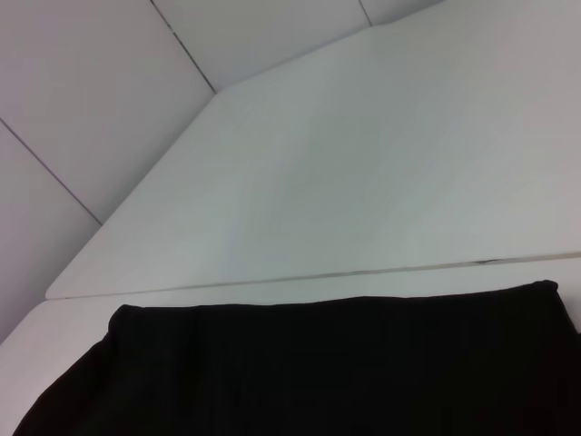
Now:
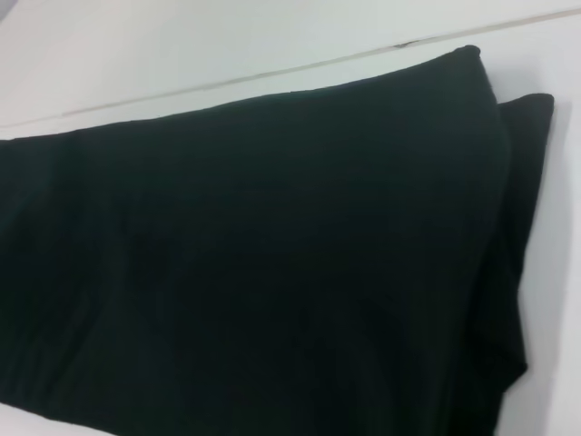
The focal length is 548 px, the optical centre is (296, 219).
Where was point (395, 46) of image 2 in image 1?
[478, 262]
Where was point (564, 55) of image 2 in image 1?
out of view
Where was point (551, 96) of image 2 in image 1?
out of view
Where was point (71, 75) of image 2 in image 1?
[184, 250]
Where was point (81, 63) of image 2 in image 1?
[193, 239]
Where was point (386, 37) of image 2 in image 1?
[468, 251]
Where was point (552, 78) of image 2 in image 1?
out of view
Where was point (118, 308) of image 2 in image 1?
out of view
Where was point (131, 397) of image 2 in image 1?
out of view
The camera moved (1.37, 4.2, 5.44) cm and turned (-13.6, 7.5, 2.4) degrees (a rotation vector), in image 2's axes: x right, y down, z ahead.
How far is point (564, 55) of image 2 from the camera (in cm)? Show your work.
Match in image 1: out of view, so can't triangulate
Depth by eye ≈ 29.4 cm
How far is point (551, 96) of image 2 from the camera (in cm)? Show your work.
Match in image 1: out of view, so can't triangulate
Depth by eye ≈ 27.8 cm
